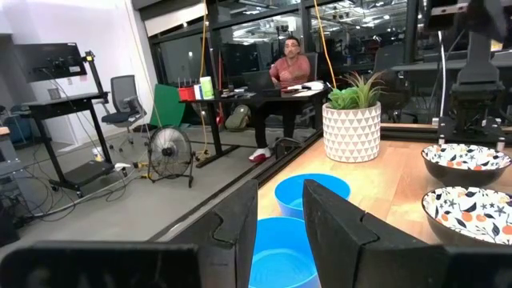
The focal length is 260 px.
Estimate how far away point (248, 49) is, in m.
3.578
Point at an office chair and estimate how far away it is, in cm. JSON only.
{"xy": [124, 101], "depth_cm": 346.7}
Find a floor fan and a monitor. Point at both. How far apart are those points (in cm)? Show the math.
Floor fan: at (166, 148), depth ≈ 256.9 cm
Monitor: at (48, 59), depth ≈ 257.3 cm
Offset in the image plane ≈ 149.5 cm
Depth offset = 257.3 - 256.9 = 0.4 cm
Total distance = sqrt(offset in the image plane^2 + depth offset^2) = sqrt(149.5^2 + 0.4^2) = 149.5 cm
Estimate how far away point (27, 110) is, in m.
2.205
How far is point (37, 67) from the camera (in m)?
2.504
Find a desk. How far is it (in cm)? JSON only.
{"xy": [272, 98], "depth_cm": 202.9}
